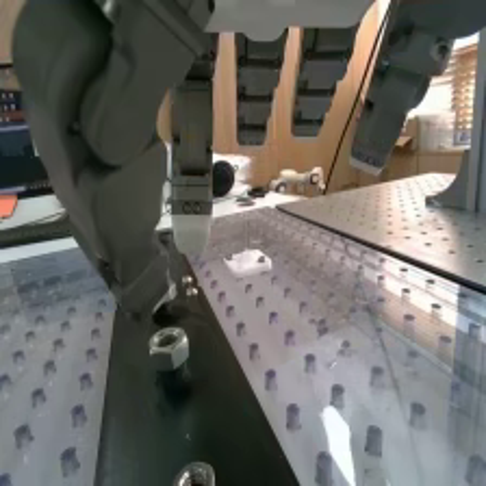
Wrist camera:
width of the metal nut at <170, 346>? 1.8 cm
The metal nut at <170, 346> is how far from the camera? 15.6 cm
